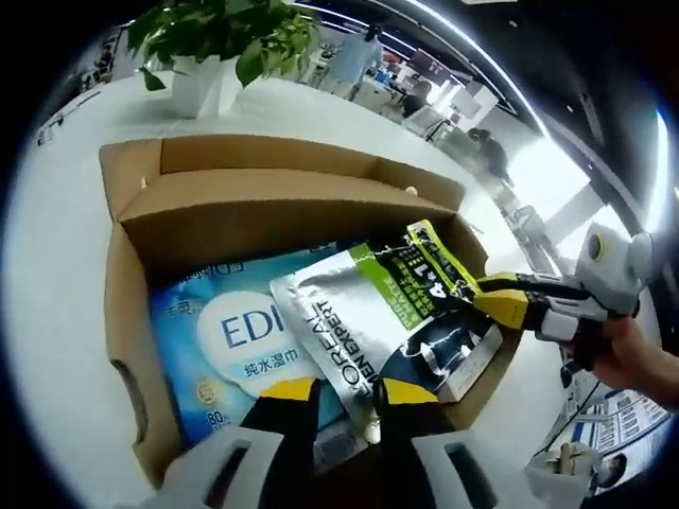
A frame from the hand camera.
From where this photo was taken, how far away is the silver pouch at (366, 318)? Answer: Around 14.3cm
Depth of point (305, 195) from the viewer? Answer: Around 12.6cm
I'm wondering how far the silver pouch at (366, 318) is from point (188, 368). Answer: Around 11.4cm
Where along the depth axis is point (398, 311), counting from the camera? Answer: Around 15.2cm
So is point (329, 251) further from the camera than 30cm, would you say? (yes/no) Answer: No
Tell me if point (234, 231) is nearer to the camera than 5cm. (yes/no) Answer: No
